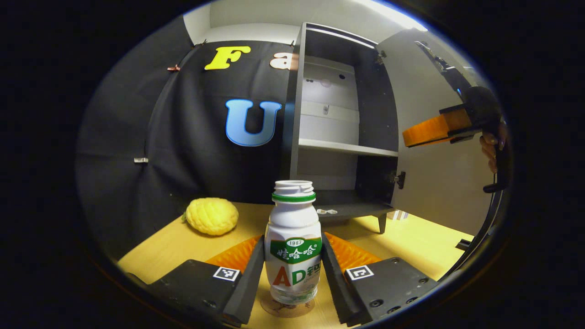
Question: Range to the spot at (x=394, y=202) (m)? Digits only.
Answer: 0.393

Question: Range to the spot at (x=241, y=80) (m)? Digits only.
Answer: 0.670

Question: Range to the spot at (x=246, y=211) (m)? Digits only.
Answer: 0.638

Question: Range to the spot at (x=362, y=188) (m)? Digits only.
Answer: 0.596

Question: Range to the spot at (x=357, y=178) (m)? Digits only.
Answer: 0.655

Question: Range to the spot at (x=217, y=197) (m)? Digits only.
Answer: 0.731

